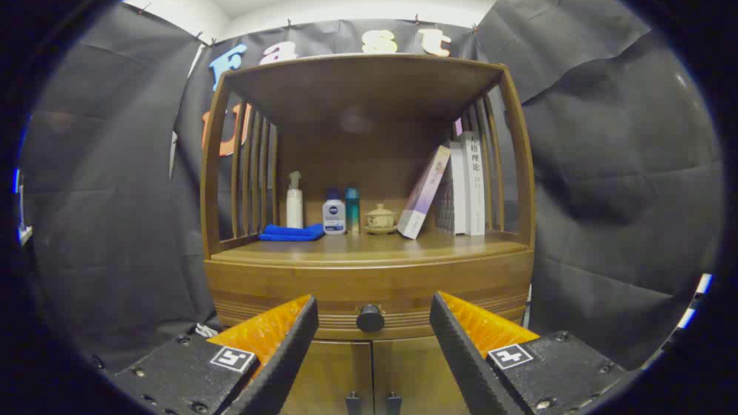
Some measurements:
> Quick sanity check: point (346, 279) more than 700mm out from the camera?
no
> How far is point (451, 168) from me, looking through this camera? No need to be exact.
about 575mm
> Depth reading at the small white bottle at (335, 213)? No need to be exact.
about 669mm
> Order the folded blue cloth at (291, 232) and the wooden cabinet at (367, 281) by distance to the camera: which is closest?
the wooden cabinet
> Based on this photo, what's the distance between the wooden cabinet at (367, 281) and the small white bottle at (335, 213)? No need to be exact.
about 370mm
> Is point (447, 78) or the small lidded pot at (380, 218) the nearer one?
point (447, 78)
